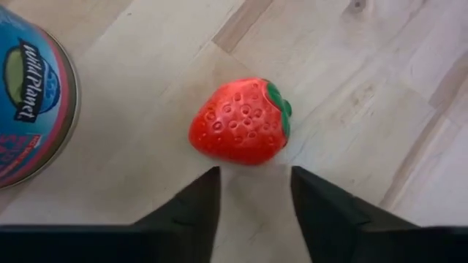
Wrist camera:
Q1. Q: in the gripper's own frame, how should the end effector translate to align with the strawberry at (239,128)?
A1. left: 0.009 m and up: 0.024 m

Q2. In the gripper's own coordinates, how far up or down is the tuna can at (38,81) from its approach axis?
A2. up: 0.043 m

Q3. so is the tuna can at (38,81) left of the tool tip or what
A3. yes

